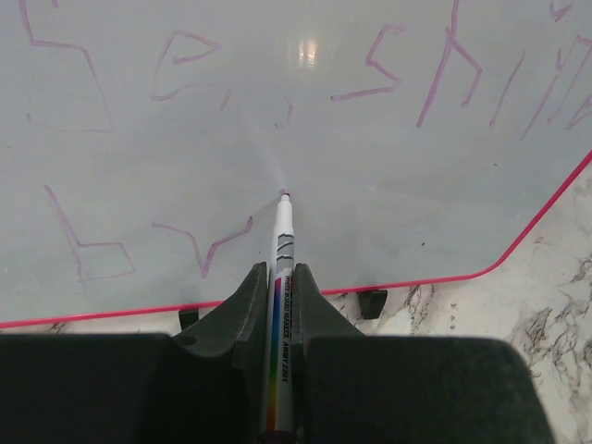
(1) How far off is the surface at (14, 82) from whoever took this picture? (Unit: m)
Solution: It's about 0.127 m away.
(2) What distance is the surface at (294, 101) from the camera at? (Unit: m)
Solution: Approximately 0.153 m.
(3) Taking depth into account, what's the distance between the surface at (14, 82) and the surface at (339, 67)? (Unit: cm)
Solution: That's roughly 12.0 cm.
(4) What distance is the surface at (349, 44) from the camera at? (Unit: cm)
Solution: 14.0 cm or so.
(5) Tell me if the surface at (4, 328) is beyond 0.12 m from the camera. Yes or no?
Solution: yes
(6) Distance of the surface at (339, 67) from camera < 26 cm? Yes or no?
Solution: yes
